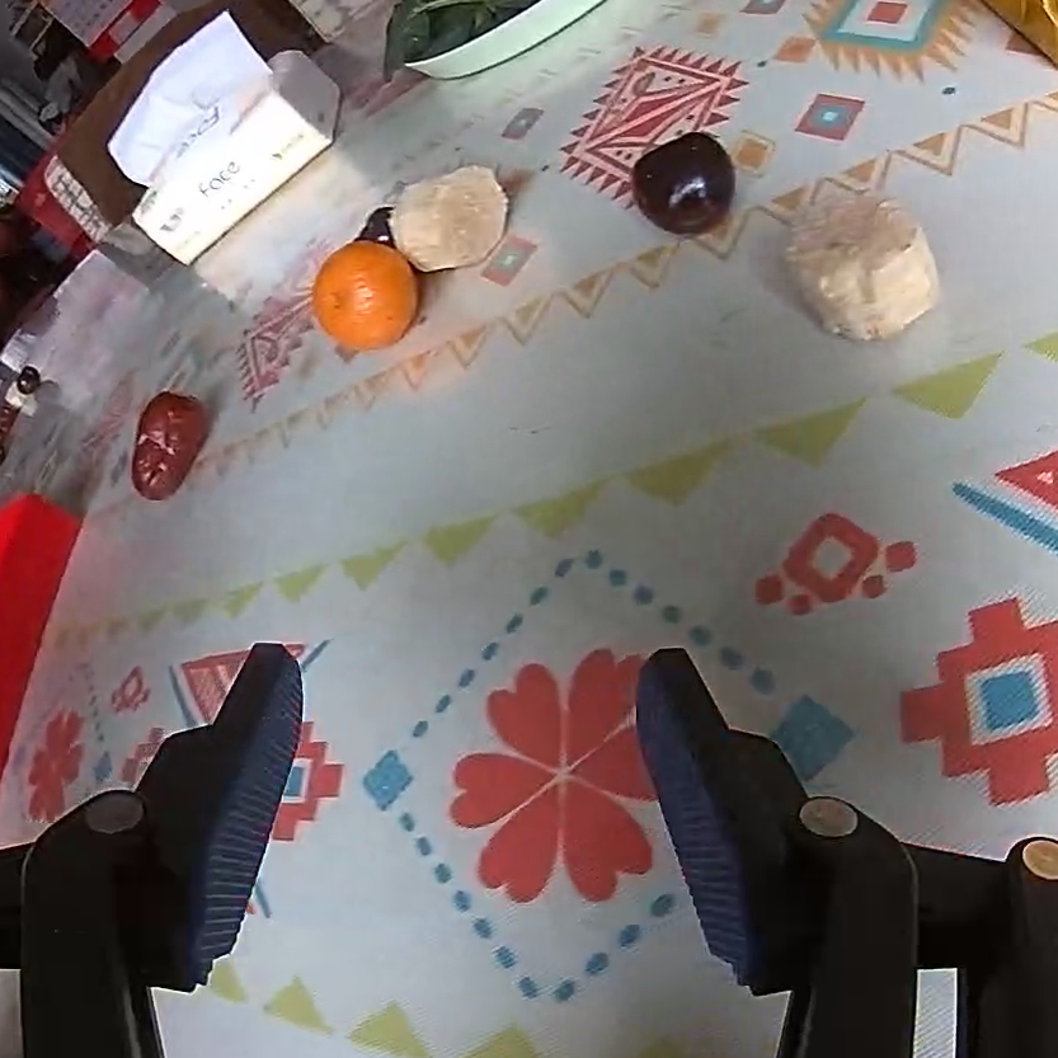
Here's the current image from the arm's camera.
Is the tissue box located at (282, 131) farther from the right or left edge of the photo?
Right.
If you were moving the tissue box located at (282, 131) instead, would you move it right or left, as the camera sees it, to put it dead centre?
Right.
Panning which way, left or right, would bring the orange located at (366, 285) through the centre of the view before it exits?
Left.
